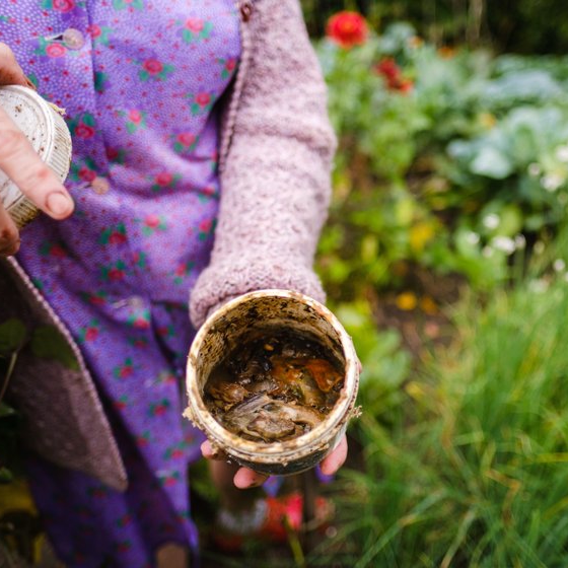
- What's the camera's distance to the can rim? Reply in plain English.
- About 12.6 in from the camera.
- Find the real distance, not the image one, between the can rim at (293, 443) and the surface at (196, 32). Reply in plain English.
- Roughly 9.2 in.
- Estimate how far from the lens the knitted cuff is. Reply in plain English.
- Maybe 15.1 in.
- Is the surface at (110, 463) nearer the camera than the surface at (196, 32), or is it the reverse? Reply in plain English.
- The surface at (196, 32) is nearer.
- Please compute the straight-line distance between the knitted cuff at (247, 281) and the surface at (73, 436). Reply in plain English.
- Straight line: 7.4 in.
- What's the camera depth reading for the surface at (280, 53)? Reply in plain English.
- It's about 17.0 in away.
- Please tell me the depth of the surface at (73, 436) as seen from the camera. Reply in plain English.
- Approximately 18.6 in.
